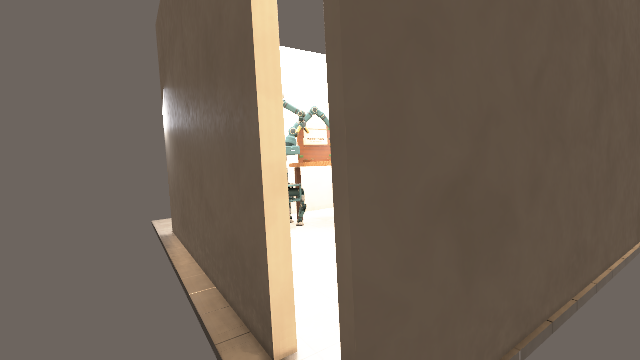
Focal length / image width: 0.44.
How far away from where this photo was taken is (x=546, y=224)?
122.5 cm

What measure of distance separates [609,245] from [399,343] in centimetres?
184.6

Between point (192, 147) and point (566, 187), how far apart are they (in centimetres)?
217.0

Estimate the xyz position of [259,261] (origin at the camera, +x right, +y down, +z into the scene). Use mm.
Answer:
(-232, 312, 1116)

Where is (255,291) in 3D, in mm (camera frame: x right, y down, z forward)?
(-261, 451, 1180)

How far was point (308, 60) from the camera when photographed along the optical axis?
4370 millimetres

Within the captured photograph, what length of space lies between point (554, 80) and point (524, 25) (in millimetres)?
329

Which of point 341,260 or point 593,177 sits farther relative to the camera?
point 593,177

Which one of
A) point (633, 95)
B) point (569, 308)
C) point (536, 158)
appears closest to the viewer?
point (536, 158)

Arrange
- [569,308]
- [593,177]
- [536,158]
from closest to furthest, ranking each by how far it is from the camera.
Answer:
[536,158]
[569,308]
[593,177]

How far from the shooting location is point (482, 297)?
0.950m

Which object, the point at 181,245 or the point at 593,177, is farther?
the point at 181,245

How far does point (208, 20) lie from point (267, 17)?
0.610 meters

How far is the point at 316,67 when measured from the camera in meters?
4.450

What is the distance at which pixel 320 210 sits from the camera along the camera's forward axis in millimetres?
4456

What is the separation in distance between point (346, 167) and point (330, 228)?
2631mm

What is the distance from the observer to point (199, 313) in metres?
1.464

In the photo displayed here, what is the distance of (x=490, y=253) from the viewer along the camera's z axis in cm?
97.3

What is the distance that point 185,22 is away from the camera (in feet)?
6.328

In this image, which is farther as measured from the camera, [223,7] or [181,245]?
[181,245]

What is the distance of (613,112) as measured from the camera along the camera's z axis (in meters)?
1.744

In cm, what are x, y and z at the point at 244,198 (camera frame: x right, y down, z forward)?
(-31.3, 7.7, 120.7)

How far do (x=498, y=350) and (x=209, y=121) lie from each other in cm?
163.7
